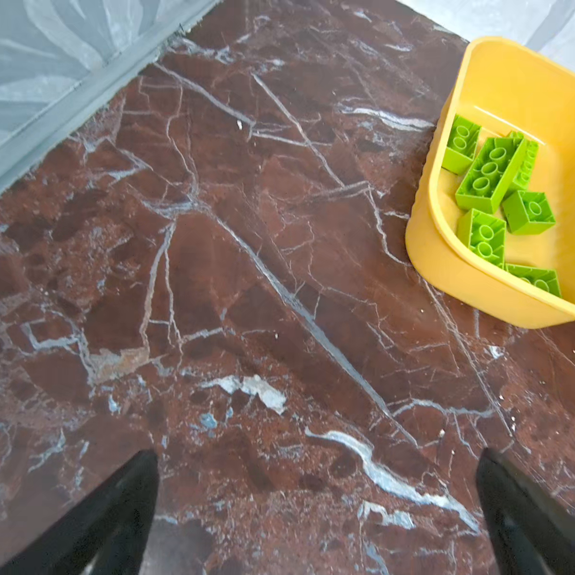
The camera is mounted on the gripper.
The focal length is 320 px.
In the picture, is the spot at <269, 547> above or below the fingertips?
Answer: Below.
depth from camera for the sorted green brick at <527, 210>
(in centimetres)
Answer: Around 29.0cm.
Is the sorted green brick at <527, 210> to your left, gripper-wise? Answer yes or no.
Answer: No.
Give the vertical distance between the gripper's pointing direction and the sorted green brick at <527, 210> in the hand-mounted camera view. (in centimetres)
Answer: 1.4cm up.
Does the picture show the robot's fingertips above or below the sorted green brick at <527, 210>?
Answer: Below.
